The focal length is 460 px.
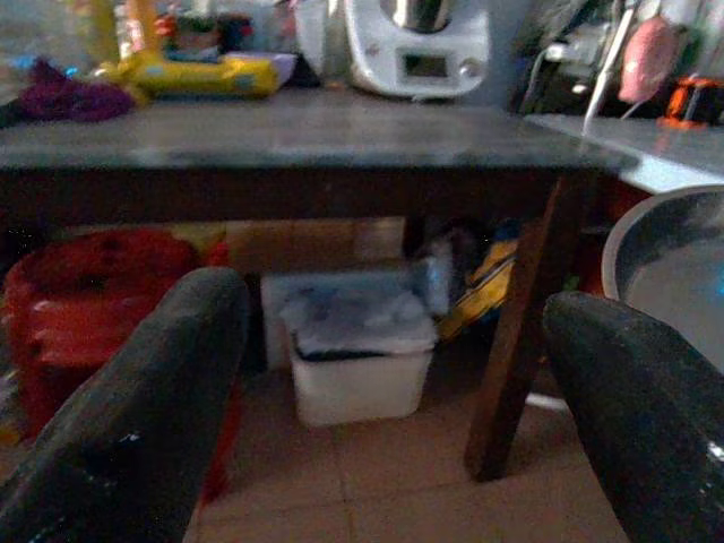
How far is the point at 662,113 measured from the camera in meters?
0.906

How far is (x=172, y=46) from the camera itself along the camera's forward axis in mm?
914

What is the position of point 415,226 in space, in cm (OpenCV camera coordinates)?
(12.9, -11.0, 116.6)

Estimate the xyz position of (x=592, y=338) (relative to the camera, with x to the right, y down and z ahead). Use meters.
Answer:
(0.042, 0.012, 0.083)

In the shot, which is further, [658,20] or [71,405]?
[658,20]

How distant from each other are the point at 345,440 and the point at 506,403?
38.8cm

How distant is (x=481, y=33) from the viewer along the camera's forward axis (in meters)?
0.883

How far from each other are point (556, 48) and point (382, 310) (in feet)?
2.166

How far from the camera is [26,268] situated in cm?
75.6

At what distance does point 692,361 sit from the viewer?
0.069 meters

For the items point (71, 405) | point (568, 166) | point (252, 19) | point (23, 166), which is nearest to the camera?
point (71, 405)

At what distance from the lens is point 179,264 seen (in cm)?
82.1

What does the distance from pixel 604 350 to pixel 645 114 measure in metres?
1.028

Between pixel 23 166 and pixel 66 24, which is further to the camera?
pixel 66 24

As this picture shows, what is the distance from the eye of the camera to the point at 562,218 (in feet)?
2.068

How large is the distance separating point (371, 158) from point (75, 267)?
0.574 m

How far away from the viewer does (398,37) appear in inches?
33.74

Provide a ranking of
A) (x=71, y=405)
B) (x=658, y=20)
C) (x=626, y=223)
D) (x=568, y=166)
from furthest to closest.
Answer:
(x=658, y=20) > (x=568, y=166) > (x=626, y=223) > (x=71, y=405)

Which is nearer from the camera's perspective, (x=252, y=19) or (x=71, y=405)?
(x=71, y=405)

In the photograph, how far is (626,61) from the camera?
2.695 ft

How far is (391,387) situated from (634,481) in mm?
971

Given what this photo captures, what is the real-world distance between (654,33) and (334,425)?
0.991 metres

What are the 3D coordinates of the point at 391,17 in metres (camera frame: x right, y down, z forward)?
(0.051, -0.472, 0.853)
